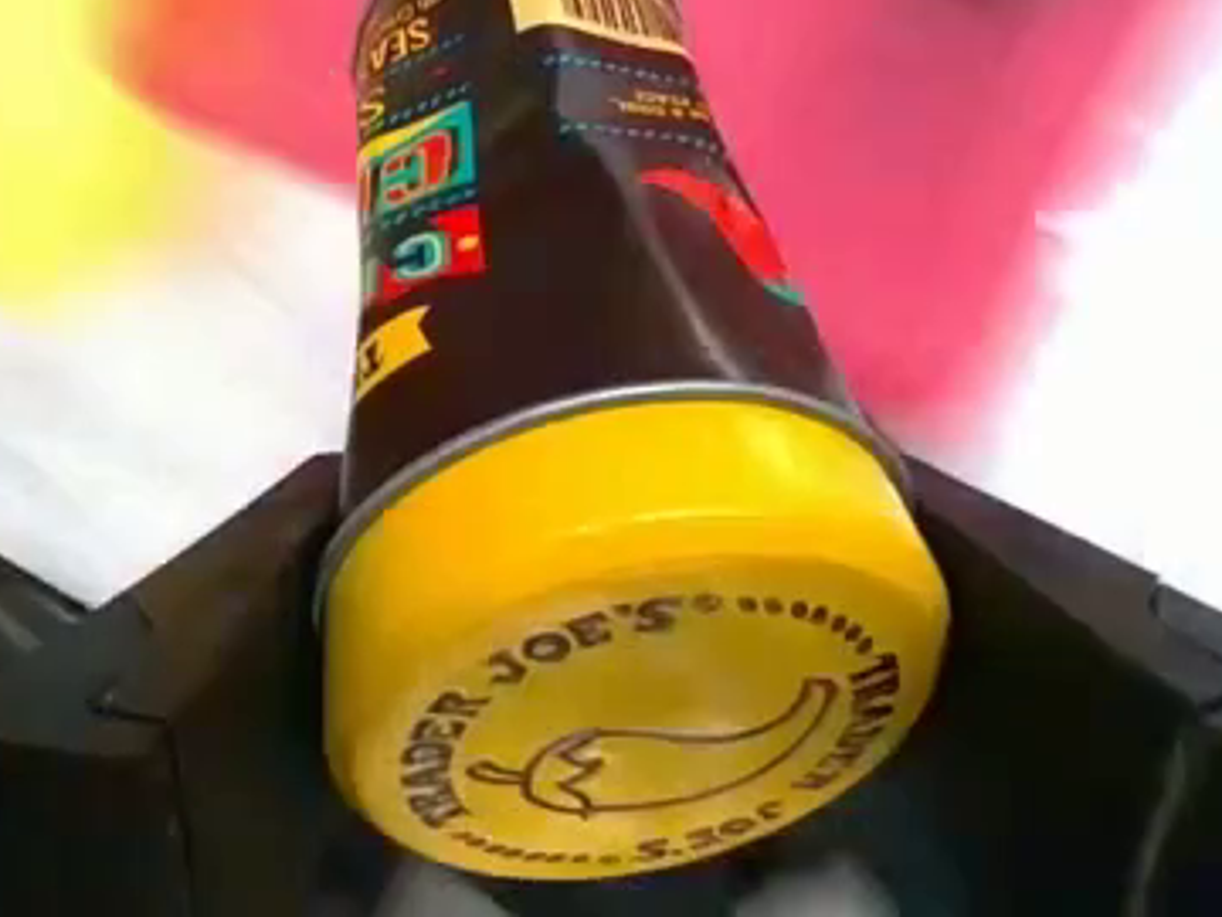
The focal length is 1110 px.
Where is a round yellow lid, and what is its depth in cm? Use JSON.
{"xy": [639, 599], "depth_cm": 7.4}
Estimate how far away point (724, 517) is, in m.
0.073
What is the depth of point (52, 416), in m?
0.438
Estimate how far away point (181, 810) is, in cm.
6.1
